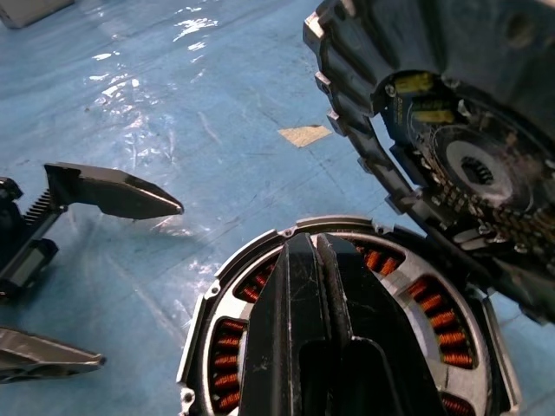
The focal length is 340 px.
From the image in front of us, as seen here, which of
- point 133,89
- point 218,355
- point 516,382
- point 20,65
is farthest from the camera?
point 20,65

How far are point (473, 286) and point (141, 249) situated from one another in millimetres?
159

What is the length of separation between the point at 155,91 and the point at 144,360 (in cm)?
25.1

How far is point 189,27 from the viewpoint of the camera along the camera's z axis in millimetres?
411

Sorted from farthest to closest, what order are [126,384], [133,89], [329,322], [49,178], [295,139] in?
[133,89] > [295,139] > [49,178] > [126,384] > [329,322]

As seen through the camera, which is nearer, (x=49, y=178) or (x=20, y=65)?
(x=49, y=178)

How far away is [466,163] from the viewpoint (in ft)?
0.246

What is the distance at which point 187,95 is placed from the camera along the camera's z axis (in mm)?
297

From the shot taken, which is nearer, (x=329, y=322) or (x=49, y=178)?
(x=329, y=322)

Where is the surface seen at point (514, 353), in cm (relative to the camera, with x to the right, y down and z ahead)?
(8.4, 5.0, 11.8)

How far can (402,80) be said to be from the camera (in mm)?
73

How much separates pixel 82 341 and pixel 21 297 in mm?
57

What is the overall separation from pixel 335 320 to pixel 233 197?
0.461 feet

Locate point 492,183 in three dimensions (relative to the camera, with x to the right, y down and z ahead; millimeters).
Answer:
(48, -6, 73)

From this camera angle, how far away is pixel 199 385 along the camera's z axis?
104 mm

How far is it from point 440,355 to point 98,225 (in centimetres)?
19.5

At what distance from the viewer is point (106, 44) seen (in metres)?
0.446

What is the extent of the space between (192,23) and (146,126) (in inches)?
8.40

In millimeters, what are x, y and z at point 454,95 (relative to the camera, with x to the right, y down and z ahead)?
(36, -23, 67)

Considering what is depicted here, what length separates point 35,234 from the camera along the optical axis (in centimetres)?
17.2

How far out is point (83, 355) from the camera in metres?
0.125

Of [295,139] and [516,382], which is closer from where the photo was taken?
[516,382]

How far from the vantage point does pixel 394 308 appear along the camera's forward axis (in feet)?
0.220
